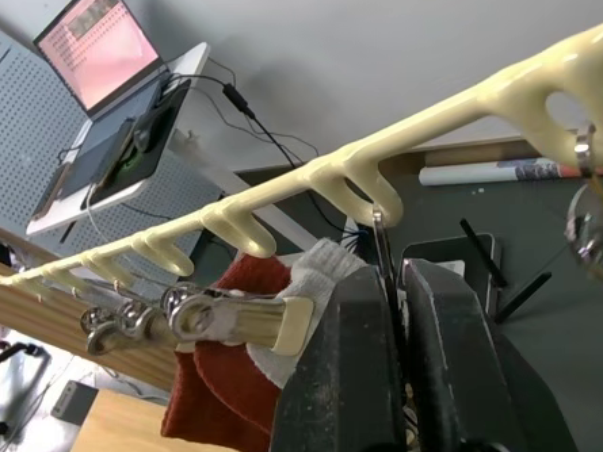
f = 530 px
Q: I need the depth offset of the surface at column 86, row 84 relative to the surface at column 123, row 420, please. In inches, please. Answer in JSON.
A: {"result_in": 32.6}
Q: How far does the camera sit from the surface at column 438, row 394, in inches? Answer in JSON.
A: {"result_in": 2.5}
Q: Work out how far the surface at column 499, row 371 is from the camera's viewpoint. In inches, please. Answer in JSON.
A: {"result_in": 2.6}
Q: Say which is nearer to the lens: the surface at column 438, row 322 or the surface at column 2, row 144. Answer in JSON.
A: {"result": "surface at column 438, row 322"}
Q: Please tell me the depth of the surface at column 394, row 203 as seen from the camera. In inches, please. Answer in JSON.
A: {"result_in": 4.0}
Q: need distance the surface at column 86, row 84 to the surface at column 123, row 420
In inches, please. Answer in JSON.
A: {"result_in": 42.5}
